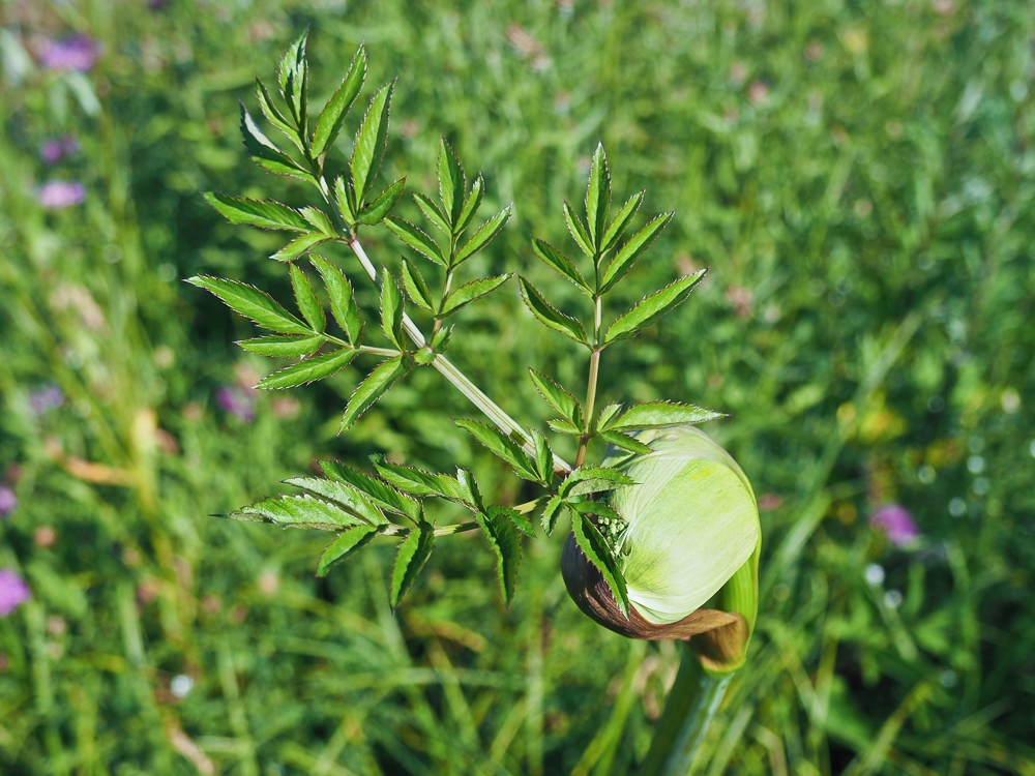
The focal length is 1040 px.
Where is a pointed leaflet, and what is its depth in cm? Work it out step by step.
Position in the image: (298, 513)
Endpoints: (229, 514), (364, 524)
Span in the image = √((364 - 229)² + (524 - 514)²) = 135 px
Physical span ≈ 2.7 cm
Depth = focal length · physical span / span in the image = 1040 · 2.7 / 135 = 20.8 cm
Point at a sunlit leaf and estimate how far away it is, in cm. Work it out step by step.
Position in the image: (252, 304)
Endpoints: (191, 277), (311, 333)
Span in the image = √((311 - 191)² + (333 - 277)²) = 132 px
Physical span ≈ 2.9 cm
Depth = focal length · physical span / span in the image = 1040 · 2.9 / 132 = 22.8 cm
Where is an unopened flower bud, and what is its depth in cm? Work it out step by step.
Position in the image: (680, 547)
Endpoints: (678, 427), (707, 665)
Span in the image = √((707 - 678)² + (665 - 427)²) = 240 px
Physical span ≈ 5.2 cm
Depth = focal length · physical span / span in the image = 1040 · 5.2 / 240 = 22.5 cm
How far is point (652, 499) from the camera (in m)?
0.222
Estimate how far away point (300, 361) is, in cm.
23.1
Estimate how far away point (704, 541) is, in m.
0.222
